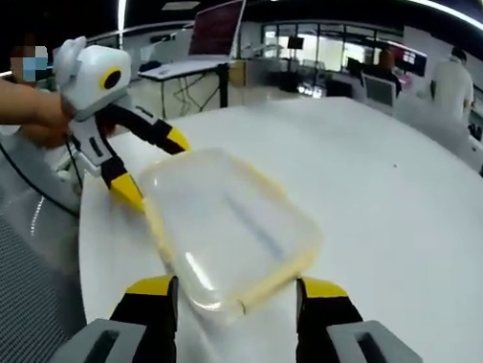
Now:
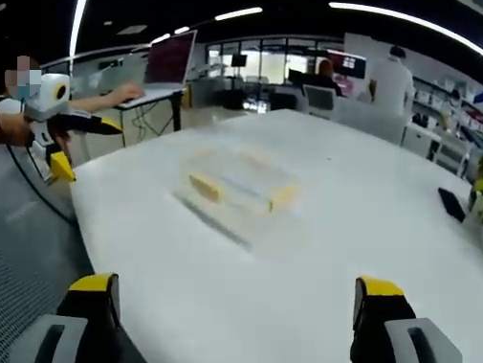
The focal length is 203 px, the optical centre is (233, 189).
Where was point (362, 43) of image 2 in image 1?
[422, 39]
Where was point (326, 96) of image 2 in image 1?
[386, 89]
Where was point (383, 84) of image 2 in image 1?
[443, 86]
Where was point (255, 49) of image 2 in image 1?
[313, 33]
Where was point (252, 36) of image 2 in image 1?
[308, 20]
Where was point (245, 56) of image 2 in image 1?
[302, 40]
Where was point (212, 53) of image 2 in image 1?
[269, 33]
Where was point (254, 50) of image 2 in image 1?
[312, 34]
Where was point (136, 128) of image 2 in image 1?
[178, 102]
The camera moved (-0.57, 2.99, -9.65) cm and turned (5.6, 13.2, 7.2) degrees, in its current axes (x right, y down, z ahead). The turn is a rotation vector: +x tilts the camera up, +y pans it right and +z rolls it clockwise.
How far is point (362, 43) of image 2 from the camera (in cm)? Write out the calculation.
In image 1: (422, 39)
Lens distortion: too large to triangulate
Depth by eye ≈ 311.3 cm
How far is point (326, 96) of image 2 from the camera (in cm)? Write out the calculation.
In image 1: (386, 89)
Lens distortion: too large to triangulate
Depth by eye ≈ 191.3 cm
